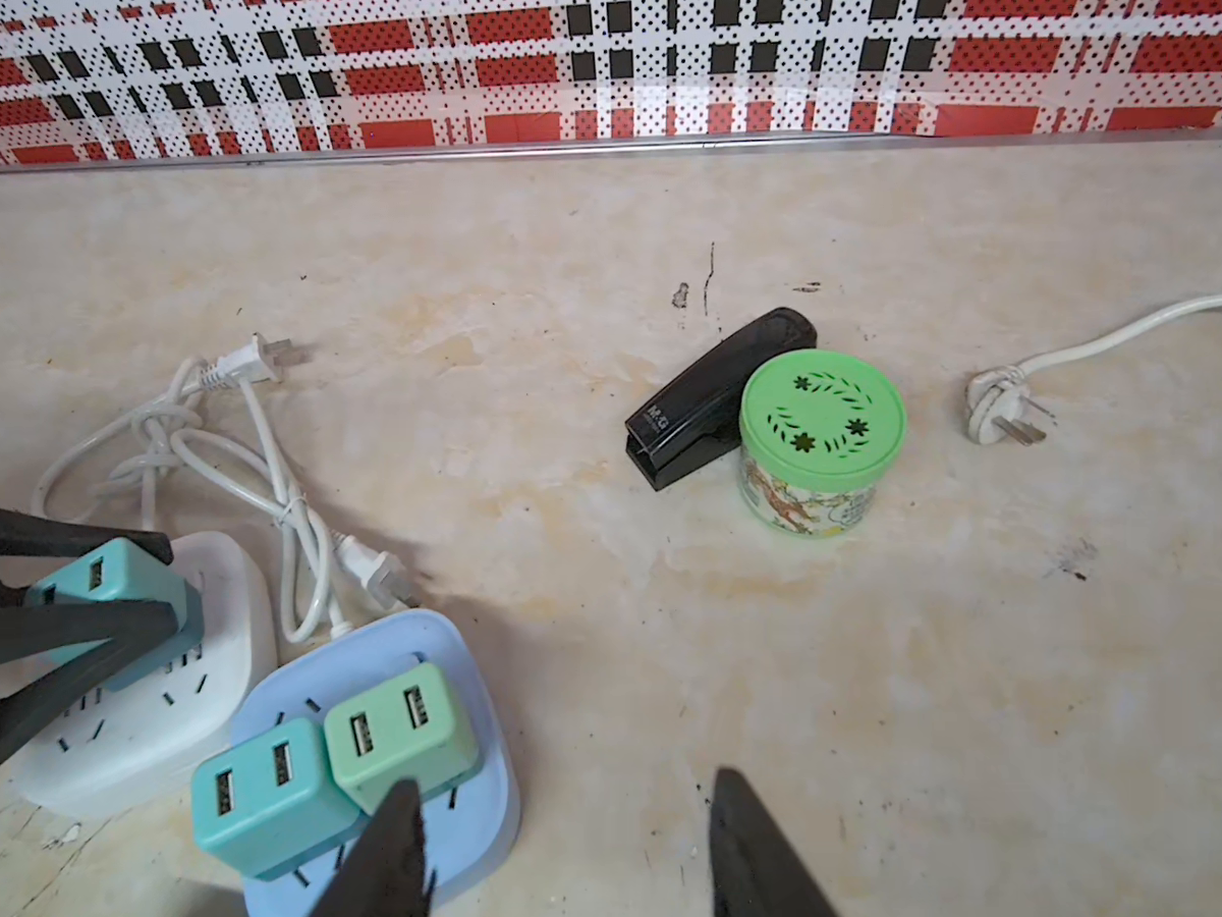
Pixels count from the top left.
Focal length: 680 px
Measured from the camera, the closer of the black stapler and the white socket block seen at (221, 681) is the white socket block.
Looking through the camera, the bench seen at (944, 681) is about 27.5 centimeters away.
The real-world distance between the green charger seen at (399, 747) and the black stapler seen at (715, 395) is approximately 19.7 centimeters.
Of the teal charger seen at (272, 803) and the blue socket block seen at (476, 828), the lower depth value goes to the teal charger.
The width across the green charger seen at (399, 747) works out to 4.3 centimeters.
